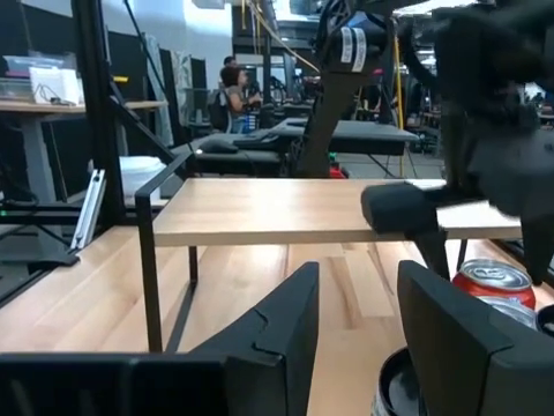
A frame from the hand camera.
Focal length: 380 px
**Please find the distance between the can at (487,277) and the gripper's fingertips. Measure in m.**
approx. 0.226 meters

